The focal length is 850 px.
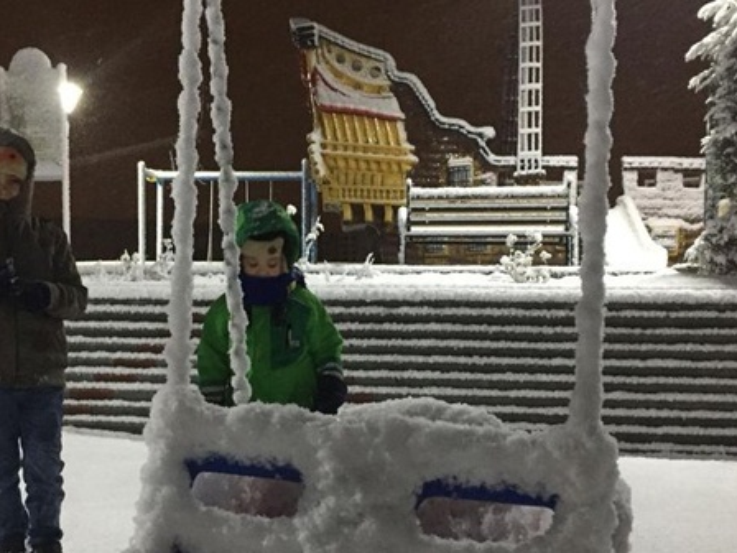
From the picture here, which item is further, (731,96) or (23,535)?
(731,96)

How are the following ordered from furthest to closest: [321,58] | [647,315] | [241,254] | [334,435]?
[321,58]
[647,315]
[241,254]
[334,435]

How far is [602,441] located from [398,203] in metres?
10.9

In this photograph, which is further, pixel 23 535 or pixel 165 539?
pixel 23 535

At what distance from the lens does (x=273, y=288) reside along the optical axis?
3035mm

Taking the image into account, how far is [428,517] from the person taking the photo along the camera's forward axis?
7.02 ft

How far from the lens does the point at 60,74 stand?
9.07m

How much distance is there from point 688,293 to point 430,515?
532cm

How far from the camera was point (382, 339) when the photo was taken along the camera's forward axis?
7054 millimetres

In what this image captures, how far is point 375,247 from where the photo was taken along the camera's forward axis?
12879mm

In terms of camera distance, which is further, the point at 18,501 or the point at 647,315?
the point at 647,315

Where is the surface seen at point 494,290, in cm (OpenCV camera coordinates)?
(104, 12, 715)

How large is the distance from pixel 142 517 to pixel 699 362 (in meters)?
5.68

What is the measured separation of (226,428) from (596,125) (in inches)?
43.9

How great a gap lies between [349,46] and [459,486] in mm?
11231

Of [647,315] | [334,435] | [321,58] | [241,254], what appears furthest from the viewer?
[321,58]

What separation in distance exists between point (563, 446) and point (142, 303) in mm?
6095

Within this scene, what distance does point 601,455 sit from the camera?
1.83m

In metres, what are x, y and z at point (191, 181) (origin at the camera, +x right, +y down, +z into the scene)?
(-0.50, -0.27, 2.40)

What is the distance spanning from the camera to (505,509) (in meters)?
2.12

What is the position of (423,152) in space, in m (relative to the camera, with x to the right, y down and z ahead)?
(0.85, -1.93, 13.33)

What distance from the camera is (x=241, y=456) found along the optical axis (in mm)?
2031

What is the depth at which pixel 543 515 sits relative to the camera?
2107 mm
